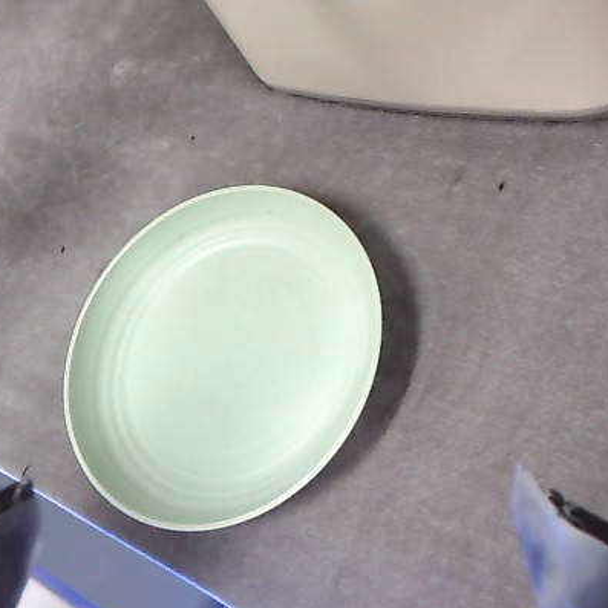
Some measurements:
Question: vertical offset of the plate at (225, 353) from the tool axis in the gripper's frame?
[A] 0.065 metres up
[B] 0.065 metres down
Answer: B

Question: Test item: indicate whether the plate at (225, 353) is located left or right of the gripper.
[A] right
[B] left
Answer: B

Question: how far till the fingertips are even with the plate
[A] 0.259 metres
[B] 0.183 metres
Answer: A

